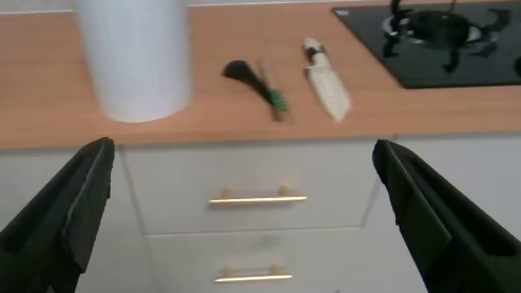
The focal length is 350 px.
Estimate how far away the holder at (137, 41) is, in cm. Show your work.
Actual size ≈ 12.8 cm
Endpoints: (85, 48), (189, 36)
Apparent size = √((189 − 85)² + (48 − 36)²) = 105 px
Distance = focal length × actual size / apparent size = 350 × 12.8 / 105 = 42.7 cm
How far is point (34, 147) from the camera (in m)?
0.448
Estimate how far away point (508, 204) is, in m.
0.567
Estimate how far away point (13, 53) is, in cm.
64.9
